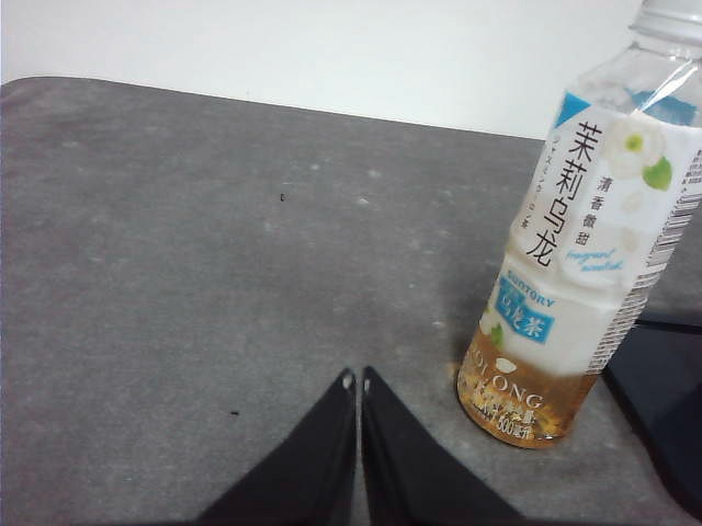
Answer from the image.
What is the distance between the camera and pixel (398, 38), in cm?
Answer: 66 cm.
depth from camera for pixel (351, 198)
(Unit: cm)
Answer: 48 cm.
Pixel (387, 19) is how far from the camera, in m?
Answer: 0.64 m.
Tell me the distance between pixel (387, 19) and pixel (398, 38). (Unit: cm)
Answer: 3 cm.
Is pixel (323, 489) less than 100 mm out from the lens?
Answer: Yes.
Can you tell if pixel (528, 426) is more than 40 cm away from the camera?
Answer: No.
